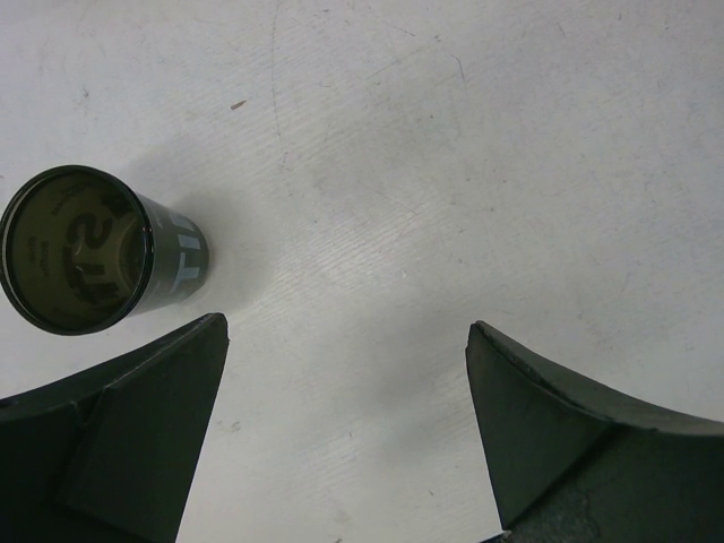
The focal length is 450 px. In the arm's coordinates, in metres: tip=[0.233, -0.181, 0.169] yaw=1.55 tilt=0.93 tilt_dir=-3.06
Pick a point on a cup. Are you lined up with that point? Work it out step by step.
Cup: at (94, 255)
Going straight down, the gripper lands at: (385, 311)
Offset right in the image: about -0.189 m
Offset up in the image: about 0.036 m
Image right, in the arm's axes = (cos(yaw), sin(yaw)) = (cos(1.55), sin(1.55)) = (0.021, 1.000)
Image up, in the arm's axes = (-sin(yaw), cos(yaw)) = (-1.000, 0.021)
Move = offset right * image right + offset up * image up = -0.189 * (0.021, 1.000) + 0.036 * (-1.000, 0.021) = (-0.040, -0.188) m
Target = tip + move = (0.233, -0.181) + (-0.040, -0.188) = (0.193, -0.369) m
Distance to move = sqrt((-0.040)^2 + (-0.188)^2) = 0.192 m
Lined up (within 0.02 m)? 0.192 >= 0.02, so no
